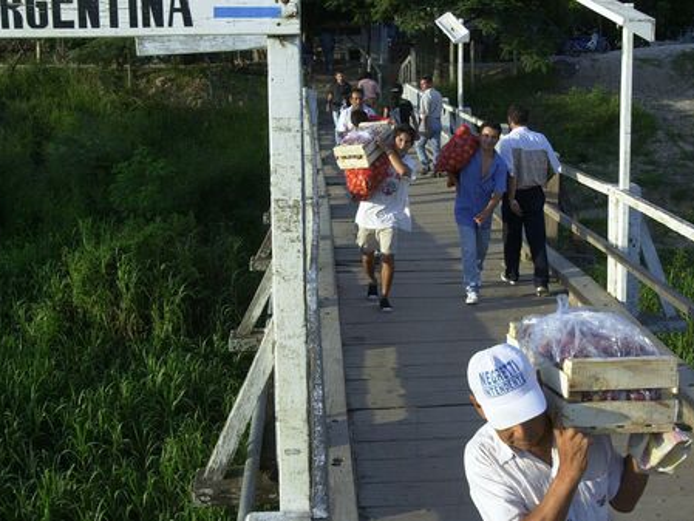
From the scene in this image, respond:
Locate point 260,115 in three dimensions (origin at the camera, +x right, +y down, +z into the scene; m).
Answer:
(-1.96, -3.29, 24.32)

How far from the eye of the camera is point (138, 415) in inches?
416

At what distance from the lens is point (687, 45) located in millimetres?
38365

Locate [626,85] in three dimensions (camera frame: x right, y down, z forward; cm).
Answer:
(206, -128, 785)

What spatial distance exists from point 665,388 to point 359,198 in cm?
539

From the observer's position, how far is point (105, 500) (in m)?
8.98

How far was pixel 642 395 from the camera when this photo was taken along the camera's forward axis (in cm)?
332

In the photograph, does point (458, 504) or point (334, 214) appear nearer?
point (458, 504)

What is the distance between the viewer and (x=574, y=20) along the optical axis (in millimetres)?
35224

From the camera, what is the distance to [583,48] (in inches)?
1730

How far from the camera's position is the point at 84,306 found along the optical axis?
13.2 m

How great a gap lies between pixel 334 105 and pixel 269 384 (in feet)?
42.3

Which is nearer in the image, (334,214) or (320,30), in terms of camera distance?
(334,214)

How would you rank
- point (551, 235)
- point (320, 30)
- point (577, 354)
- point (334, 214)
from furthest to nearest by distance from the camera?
point (320, 30), point (334, 214), point (551, 235), point (577, 354)

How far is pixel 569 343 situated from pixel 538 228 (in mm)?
5630

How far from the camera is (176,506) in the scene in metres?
8.91

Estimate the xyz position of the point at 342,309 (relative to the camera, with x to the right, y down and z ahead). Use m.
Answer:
(-0.04, 0.40, 8.75)

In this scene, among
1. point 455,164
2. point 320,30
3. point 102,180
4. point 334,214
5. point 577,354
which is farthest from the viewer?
point 320,30

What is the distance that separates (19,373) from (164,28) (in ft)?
25.6

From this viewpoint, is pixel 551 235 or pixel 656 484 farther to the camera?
pixel 551 235

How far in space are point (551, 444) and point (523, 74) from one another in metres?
31.6

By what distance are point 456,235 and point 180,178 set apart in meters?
7.90

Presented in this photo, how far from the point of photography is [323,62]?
4046cm
